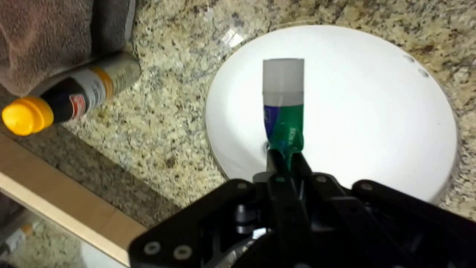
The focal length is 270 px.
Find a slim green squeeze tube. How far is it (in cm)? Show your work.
Location: (283, 70)
Edge pixels: (264, 113), (303, 113)
Size in the image = 303 - 264 = 39 px
Actual size ≈ 2.3 cm
Depth = focal length * actual size / size in the image = 270 * 2.3 / 39 = 15.9 cm
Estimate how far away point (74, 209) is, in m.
0.411
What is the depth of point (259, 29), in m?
0.363
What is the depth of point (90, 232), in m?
0.408
